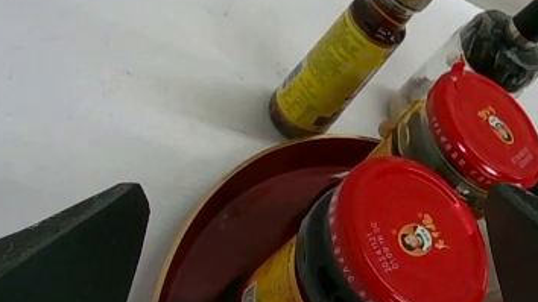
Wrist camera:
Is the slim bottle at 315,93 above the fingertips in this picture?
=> yes
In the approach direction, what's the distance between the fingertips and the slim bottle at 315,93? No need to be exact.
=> 16 cm
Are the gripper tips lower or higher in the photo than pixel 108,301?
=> higher
